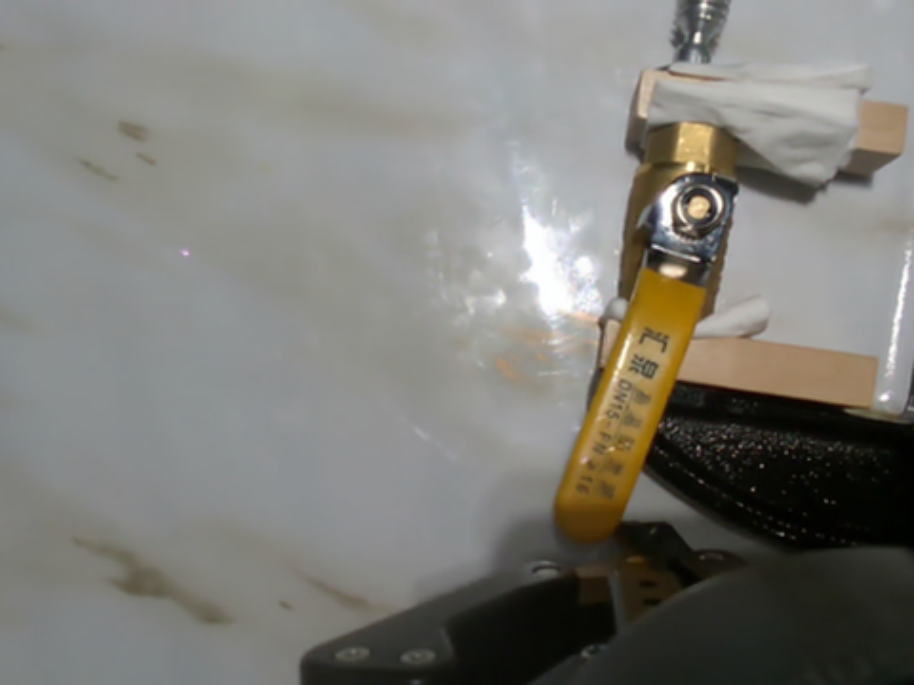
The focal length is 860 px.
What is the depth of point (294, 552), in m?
0.27
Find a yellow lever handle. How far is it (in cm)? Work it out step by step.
Pixel: (625, 411)
Edge pixels: (577, 541), (674, 281)
Span in the image = sqrt((674 - 577)^2 + (541 - 281)^2) = 278 px
True span: about 7.2 cm
Distance = focal length * true span / span in the image = 860 * 7.2 / 278 = 22.3 cm
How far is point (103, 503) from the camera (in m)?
0.28
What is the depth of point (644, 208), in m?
0.24
